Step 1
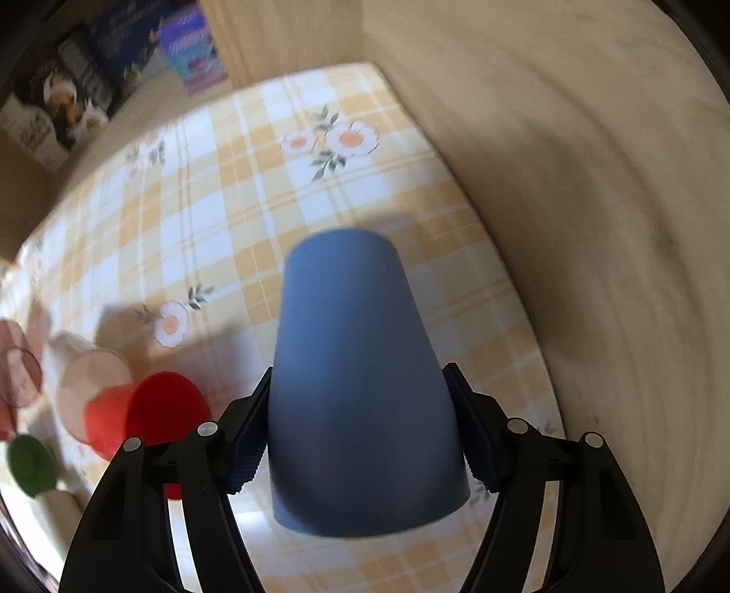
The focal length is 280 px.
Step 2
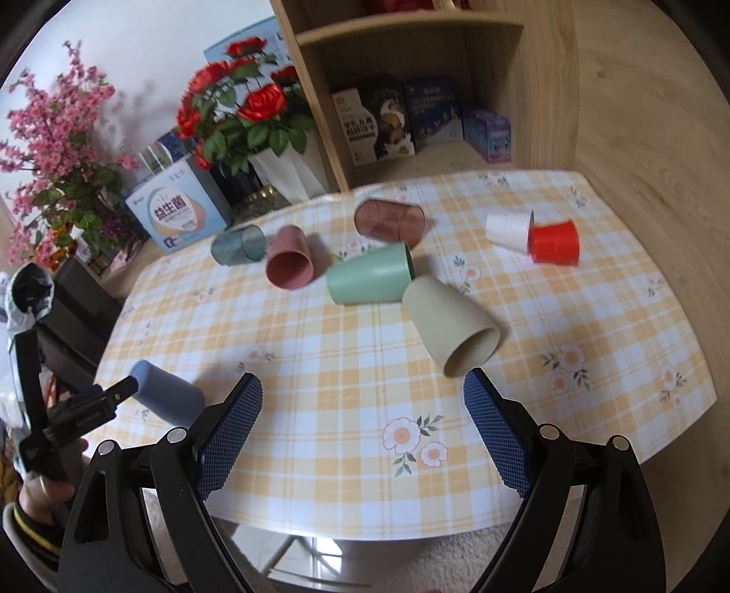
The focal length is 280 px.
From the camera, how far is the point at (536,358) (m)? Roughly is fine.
0.26 m.
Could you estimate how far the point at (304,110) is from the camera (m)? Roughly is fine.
0.40 m.
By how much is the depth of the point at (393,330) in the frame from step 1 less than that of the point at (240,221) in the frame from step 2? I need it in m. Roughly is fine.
0.58 m.
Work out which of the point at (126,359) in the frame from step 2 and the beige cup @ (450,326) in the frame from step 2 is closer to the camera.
The beige cup @ (450,326) in the frame from step 2.
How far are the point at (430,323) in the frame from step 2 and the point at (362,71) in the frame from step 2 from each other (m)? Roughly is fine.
0.71 m.
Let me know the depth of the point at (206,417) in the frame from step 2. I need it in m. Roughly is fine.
0.08 m.
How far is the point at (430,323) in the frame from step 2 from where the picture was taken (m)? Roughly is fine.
0.26 m.
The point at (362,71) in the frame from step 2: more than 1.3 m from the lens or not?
No.
